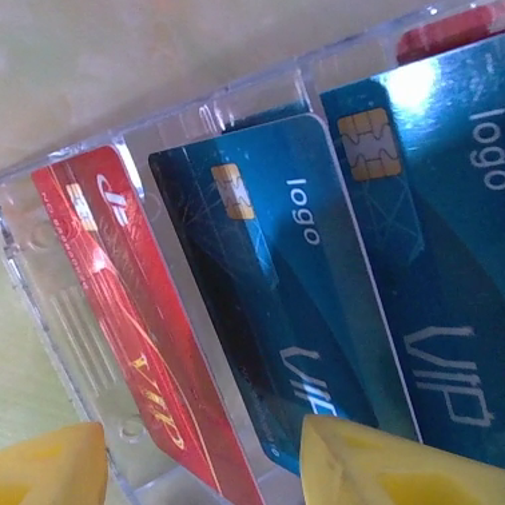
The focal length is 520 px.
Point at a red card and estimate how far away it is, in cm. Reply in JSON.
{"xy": [87, 191], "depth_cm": 10.4}
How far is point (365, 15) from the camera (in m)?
0.157
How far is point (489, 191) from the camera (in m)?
0.073
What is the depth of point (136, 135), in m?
0.138
